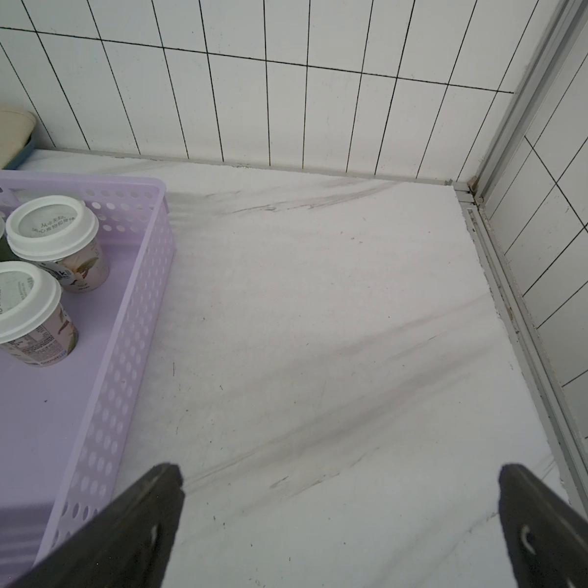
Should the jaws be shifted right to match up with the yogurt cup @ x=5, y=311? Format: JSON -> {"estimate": false}
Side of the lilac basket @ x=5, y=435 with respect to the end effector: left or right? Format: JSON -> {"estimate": "left"}
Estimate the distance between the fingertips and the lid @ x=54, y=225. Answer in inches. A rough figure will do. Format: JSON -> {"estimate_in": 15}
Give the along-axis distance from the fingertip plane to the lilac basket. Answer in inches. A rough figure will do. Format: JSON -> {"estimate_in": 5}
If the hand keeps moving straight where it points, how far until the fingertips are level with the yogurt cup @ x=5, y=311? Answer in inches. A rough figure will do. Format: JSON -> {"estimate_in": 7}
